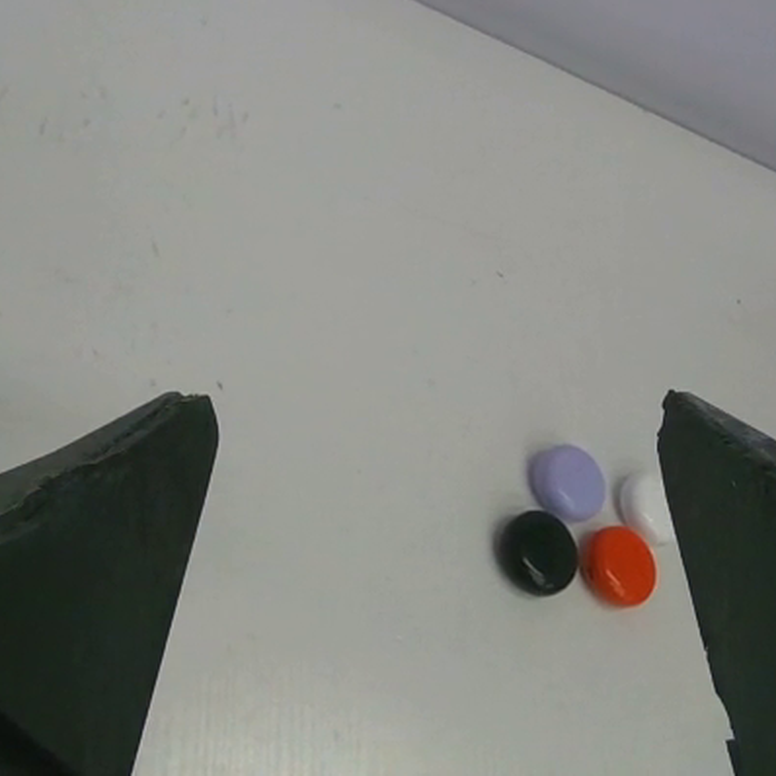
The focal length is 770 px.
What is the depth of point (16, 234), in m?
0.397
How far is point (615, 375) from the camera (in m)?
0.574
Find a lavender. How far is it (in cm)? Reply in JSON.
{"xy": [566, 480], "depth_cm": 47.2}
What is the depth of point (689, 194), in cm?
76.9
